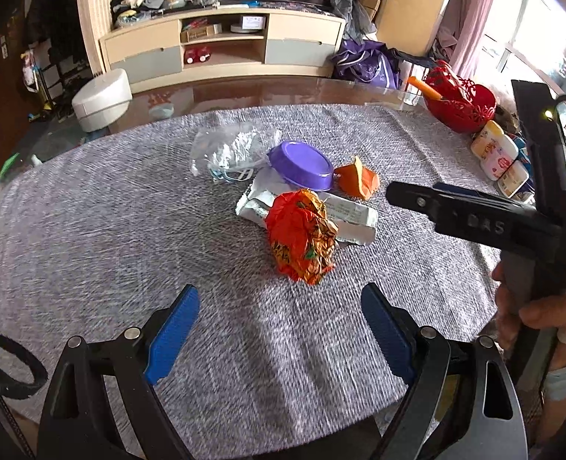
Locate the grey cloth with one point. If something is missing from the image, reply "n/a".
(96,227)

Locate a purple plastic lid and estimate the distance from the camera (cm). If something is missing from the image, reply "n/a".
(301,166), 20.6 centimetres

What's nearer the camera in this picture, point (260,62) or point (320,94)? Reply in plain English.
Between point (320,94) and point (260,62), the nearer to the camera turns out to be point (320,94).

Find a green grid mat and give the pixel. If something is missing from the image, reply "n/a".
n/a

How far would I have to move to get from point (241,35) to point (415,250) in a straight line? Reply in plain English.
Measured in 3D, the distance from point (241,35) to point (415,250) is 143.3 centimetres.

